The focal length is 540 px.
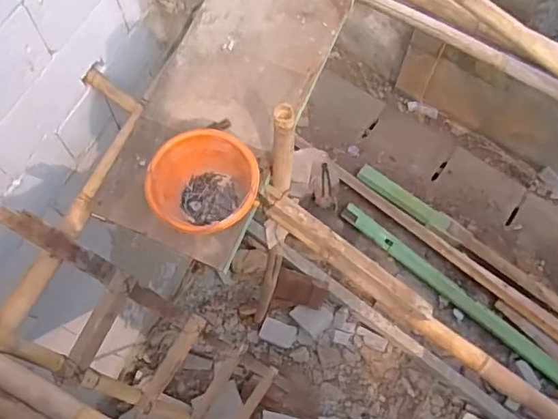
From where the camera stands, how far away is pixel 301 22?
1637mm

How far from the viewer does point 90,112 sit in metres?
1.878

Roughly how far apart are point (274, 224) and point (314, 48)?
542 millimetres

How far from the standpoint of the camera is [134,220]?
58.27 inches

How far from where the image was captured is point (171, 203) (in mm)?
1367

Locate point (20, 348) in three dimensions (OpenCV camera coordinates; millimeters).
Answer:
(-650, 350, 1354)

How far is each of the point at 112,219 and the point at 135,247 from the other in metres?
1.283

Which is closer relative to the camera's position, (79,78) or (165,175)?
(165,175)

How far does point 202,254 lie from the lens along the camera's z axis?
1.444 meters

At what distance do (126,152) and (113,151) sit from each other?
0.065m

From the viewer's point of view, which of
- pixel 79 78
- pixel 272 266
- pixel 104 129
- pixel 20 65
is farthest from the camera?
pixel 272 266

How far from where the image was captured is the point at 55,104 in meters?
1.643

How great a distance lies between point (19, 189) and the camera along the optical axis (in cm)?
164.5

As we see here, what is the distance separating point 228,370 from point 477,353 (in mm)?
1364

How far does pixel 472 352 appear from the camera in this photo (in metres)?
1.429

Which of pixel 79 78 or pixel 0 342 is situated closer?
pixel 0 342

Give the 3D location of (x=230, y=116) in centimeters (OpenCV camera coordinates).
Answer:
(-14.1, -27.0, 155.6)

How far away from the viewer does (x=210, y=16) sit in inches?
66.07

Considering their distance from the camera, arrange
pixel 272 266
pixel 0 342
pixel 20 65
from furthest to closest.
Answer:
pixel 272 266
pixel 20 65
pixel 0 342

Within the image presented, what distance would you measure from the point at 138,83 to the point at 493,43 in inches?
49.54

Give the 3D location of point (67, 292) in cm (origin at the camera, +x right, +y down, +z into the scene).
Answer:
(-88.7, 34.8, 225.9)

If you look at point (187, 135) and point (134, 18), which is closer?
point (187, 135)

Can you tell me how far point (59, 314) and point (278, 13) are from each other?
1.519 m
